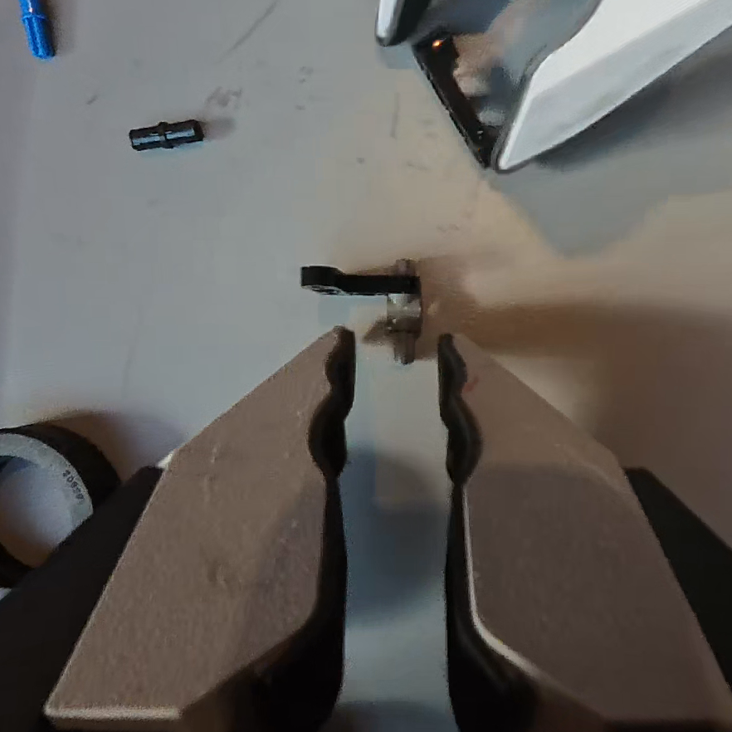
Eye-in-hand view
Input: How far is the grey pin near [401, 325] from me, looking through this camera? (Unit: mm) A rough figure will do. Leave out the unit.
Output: 154
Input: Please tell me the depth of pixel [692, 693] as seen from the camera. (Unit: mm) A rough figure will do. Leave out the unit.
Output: 63
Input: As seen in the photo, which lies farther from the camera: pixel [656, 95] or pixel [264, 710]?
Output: pixel [656, 95]
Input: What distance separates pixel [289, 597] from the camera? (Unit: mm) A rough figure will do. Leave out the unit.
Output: 75
